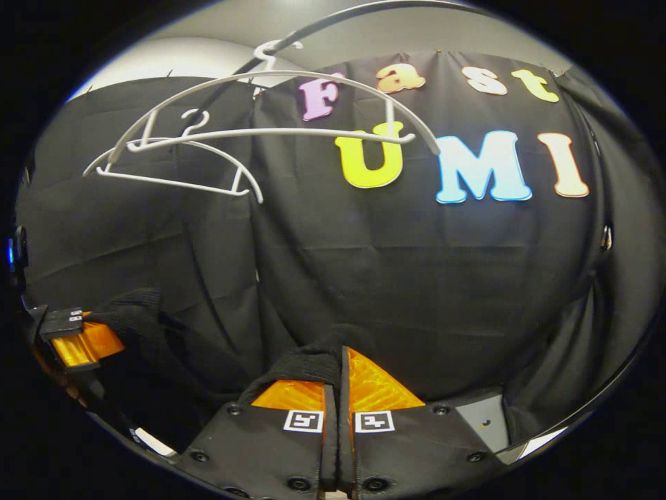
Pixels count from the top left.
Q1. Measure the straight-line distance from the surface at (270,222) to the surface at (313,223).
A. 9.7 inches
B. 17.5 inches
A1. A

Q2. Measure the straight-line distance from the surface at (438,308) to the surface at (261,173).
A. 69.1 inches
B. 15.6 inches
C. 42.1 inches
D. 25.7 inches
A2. C

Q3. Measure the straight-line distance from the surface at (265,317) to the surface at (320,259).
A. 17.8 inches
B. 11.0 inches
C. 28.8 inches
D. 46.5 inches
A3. A

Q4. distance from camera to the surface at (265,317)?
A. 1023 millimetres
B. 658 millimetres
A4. A

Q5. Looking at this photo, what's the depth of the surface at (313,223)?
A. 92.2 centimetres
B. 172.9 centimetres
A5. A

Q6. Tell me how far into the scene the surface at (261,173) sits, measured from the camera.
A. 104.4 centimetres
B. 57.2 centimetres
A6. A

